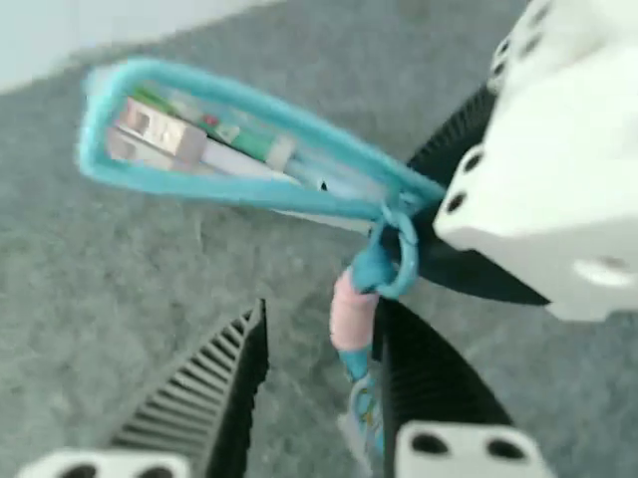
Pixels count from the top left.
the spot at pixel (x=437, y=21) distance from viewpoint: 342 mm
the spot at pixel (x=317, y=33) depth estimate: 353 mm
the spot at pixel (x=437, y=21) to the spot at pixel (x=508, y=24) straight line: 51 mm
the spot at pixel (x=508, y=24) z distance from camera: 327 mm
